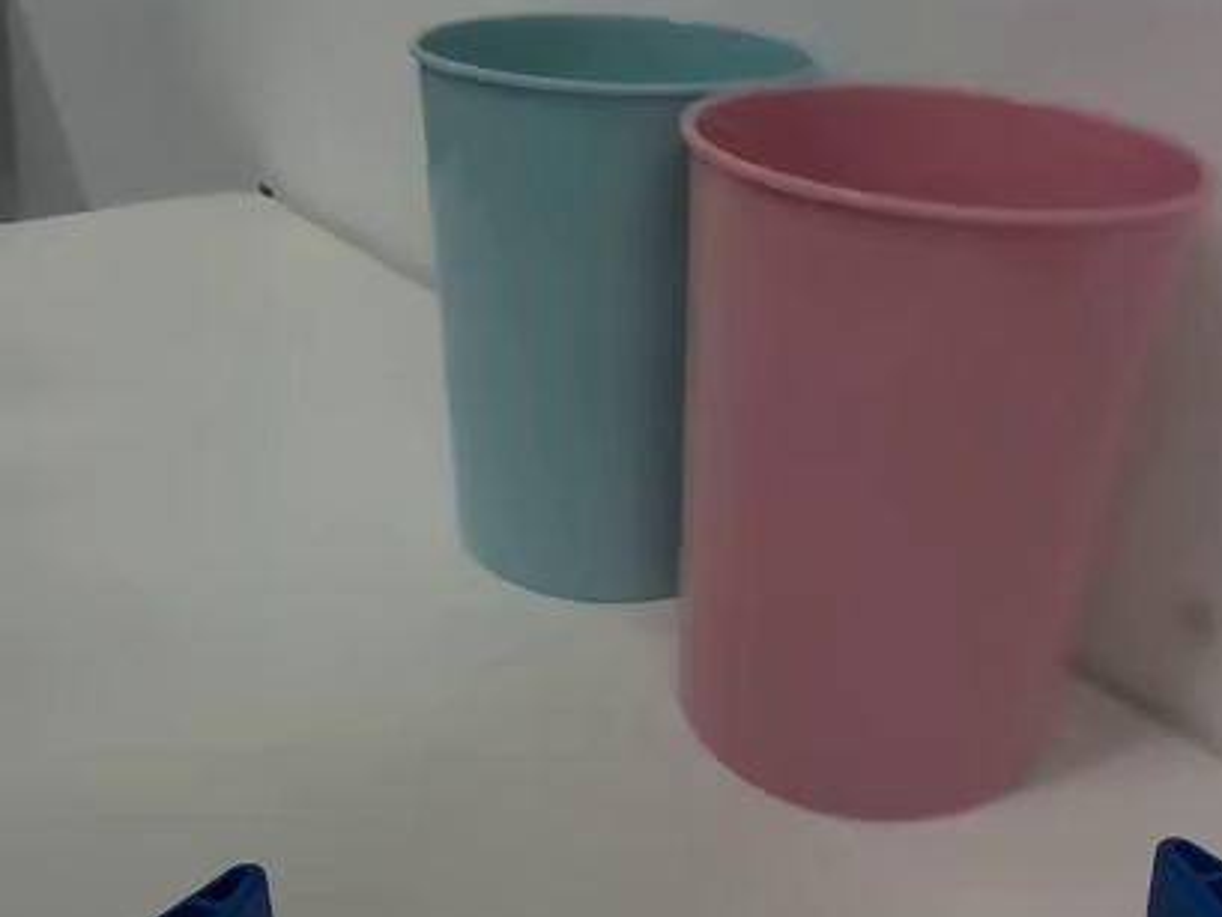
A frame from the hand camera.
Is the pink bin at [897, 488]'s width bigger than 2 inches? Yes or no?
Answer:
yes
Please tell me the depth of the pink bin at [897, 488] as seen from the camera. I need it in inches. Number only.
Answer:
13.8
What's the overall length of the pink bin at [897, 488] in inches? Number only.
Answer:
10.4
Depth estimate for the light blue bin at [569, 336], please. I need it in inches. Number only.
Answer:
17.9
